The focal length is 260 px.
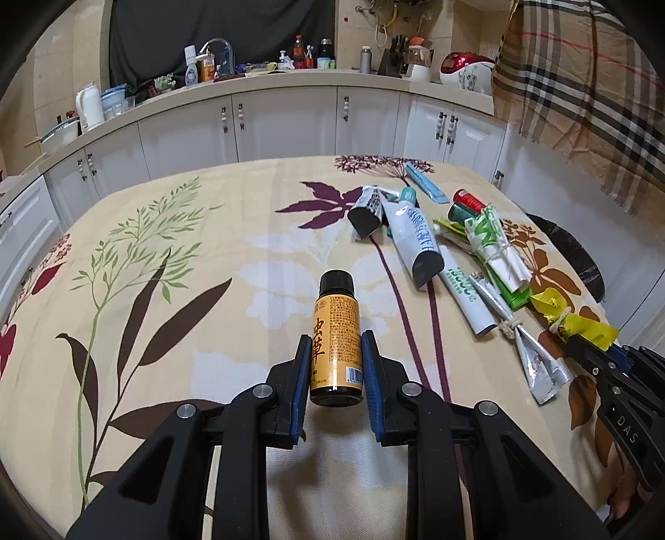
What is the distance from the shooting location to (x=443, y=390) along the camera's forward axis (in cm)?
12.9

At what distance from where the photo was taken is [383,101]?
3.058ft

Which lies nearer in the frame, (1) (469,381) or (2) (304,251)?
(1) (469,381)

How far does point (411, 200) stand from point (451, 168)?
0.21 meters

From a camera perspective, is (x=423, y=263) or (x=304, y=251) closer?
(x=423, y=263)

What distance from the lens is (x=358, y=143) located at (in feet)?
3.50

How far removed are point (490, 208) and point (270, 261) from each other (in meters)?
0.20

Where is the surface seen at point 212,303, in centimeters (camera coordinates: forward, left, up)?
(16.8, 8.9, -1.8)

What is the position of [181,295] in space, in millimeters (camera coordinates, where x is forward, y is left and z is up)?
(171, 120, -13)

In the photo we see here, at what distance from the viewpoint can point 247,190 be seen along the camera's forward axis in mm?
302

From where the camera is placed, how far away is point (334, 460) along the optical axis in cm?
10.1

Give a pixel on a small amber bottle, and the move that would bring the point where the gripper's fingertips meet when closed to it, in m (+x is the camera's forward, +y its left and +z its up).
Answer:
(336, 339), offset (-0.021, 0.000, 0.008)

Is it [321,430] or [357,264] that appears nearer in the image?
[321,430]

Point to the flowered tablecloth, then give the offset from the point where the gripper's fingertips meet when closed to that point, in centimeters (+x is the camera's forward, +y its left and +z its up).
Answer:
[166,258], offset (7.2, 16.0, 5.4)

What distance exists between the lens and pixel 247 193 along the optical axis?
0.29 metres

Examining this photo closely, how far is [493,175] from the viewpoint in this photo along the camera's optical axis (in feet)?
2.10

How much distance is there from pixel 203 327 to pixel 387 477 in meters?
0.14

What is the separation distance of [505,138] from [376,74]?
3.603 feet

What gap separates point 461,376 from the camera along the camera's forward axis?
0.14 m
